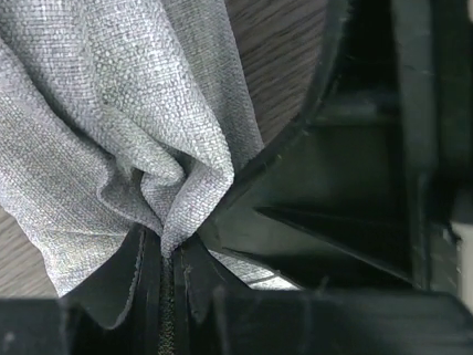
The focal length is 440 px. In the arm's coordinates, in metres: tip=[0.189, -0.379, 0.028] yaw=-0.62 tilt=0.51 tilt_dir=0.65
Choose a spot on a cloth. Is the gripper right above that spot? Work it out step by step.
Cloth: pixel (61, 32)
Where the gripper would land: (159, 208)
Gap right in the picture ≈ -0.028 m
Gap up in the picture ≈ 0.066 m
Picture right, in the arm's axes = (cos(yaw), sin(yaw)) = (cos(-0.62), sin(-0.62)) = (0.814, -0.581)
Picture up, in the arm's axes = (-sin(yaw), cos(yaw)) = (0.581, 0.814)
Move = gap right × picture right + gap up × picture up = -0.028 × (0.814, -0.581) + 0.066 × (0.581, 0.814) = (0.016, 0.070) m
Target = tip + move = (0.189, -0.379) + (0.016, 0.070) = (0.205, -0.309) m
Distance to move = √(0.016² + 0.070²) = 0.072 m
Lined up (within 0.02 m)? 0.072 ≥ 0.02, so no
